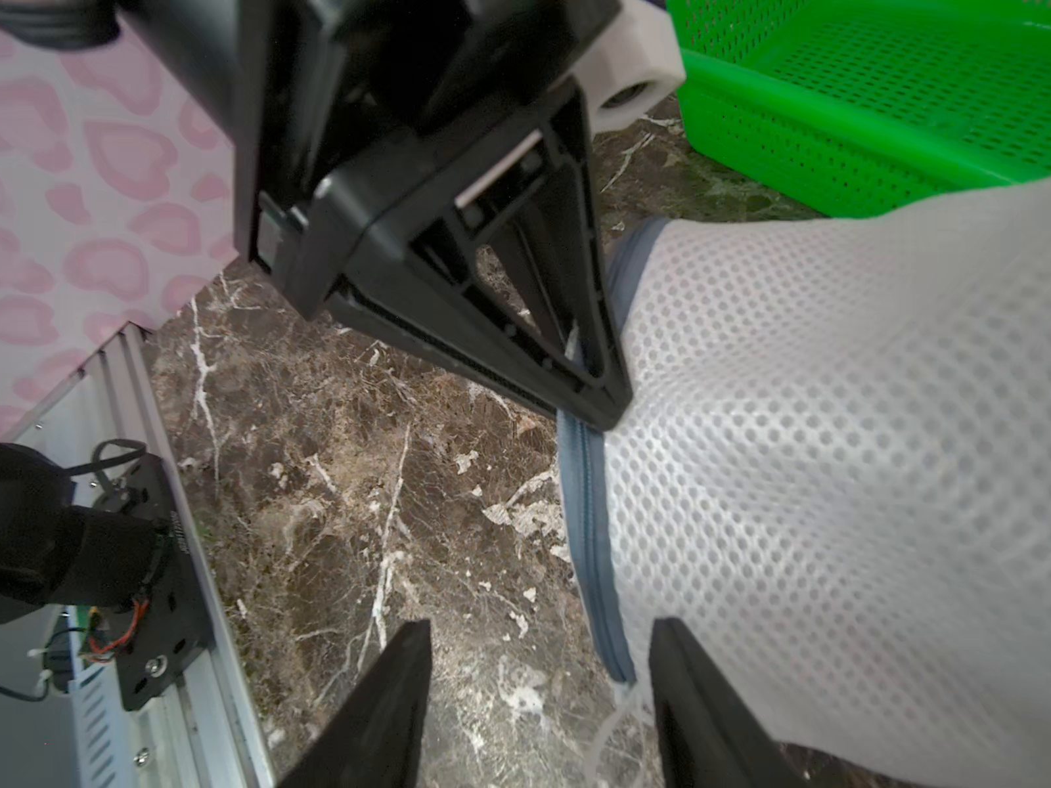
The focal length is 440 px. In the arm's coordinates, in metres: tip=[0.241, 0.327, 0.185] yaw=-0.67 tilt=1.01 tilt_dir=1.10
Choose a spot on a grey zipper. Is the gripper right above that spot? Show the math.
Grey zipper: pixel (590, 547)
Going straight down, the gripper lands at: (631, 660)
Error right in the picture ≈ 0.008 m (measured parallel to the ground, though from here the point appears left of the landing spot)
Error up in the picture ≈ 0.024 m
Picture right, in the arm's axes = (cos(yaw), sin(yaw)) = (cos(-0.67), sin(-0.67)) = (0.784, -0.621)
Picture up, in the arm's axes = (-sin(yaw), cos(yaw)) = (0.621, 0.784)
Move = error right × picture right + error up × picture up = 0.008 × (0.784, -0.621) + 0.024 × (0.621, 0.784) = (0.021, 0.014) m
Goal = tip + move = (0.241, 0.327) + (0.021, 0.014) = (0.262, 0.341) m
Distance to move = √(0.021² + 0.014²) = 0.025 m
Lined up (within 0.02 m)? 0.025 ≥ 0.02, so no
